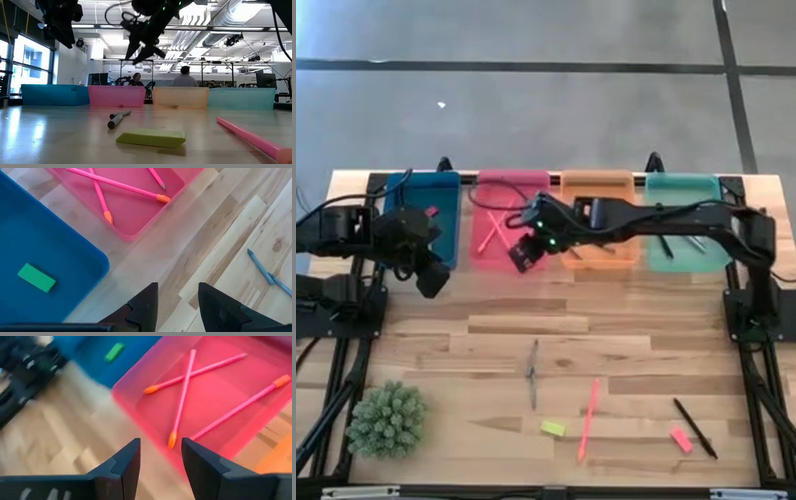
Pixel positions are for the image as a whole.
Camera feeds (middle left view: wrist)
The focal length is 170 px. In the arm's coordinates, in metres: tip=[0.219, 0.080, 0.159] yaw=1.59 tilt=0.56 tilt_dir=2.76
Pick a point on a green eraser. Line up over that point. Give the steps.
Green eraser: at (35, 277)
Where the gripper would land: (148, 290)
Error right in the picture ~ -0.164 m
Error up in the picture ~ 0.019 m
Picture right, in the arm's axes = (cos(yaw), sin(yaw)) = (cos(1.59), sin(1.59)) = (-0.019, 1.000)
Picture up, in the arm's axes = (-sin(yaw), cos(yaw)) = (-1.000, -0.019)
Move = error right * picture right + error up * picture up = -0.164 * (-0.019, 1.000) + 0.019 * (-1.000, -0.019) = (-0.016, -0.164) m
New position = tip + move = (0.219, 0.080) + (-0.016, -0.164) = (0.203, -0.084) m
Distance to move = sqrt((-0.016)**2 + (-0.164)**2) = 0.165 m
Lined up already (within 0.02 m)? 0.165 >= 0.02, so no
